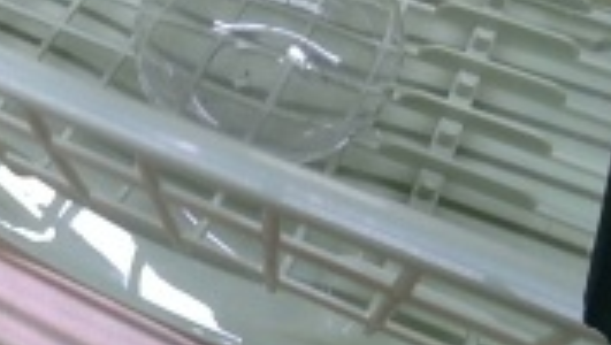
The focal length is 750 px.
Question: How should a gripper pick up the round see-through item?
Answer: Grip it gently by its rim, since it looks thin and its clear edges are hard to see.

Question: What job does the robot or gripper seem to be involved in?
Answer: It seems to be placing a dish in a drying rack or taking one out, though the photo alone doesn't show which.

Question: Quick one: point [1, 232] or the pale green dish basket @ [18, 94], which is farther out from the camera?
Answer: point [1, 232]

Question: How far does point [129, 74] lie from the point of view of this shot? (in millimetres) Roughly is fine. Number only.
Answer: 281

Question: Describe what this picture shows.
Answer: A clear round dish or lid sits in a pale green plastic dish rack with slatted sides and rows of dividers, with a pink surface at the lower left and a dark object at the right edge.

